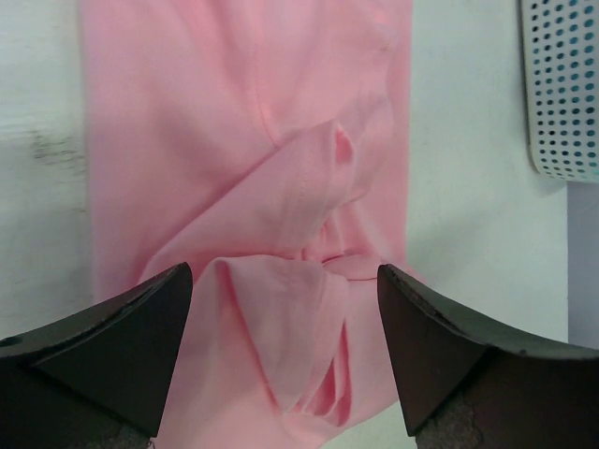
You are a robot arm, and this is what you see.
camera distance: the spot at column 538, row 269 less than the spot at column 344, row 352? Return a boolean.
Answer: False
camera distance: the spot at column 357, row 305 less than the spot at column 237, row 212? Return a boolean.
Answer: False
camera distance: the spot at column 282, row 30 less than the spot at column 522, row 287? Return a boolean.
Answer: True
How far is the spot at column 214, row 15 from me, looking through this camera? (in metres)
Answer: Approximately 0.182 m.
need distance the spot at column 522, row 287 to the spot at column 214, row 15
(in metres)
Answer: About 0.474 m, straight-line.
